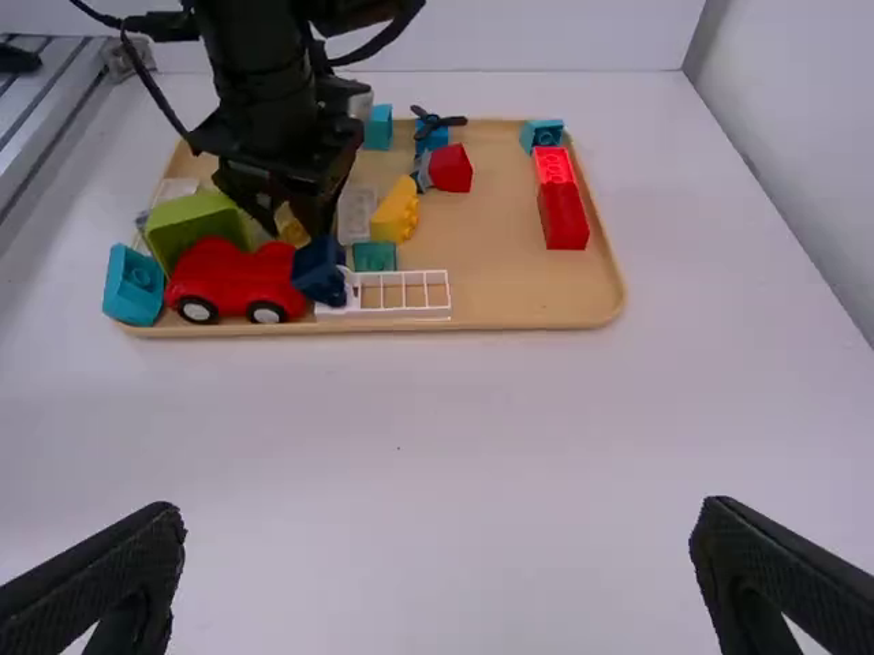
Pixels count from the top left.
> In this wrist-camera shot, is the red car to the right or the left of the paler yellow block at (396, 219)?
Left.
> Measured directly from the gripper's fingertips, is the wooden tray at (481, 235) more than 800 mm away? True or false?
False.
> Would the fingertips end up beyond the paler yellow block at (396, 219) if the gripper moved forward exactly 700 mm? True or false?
True.
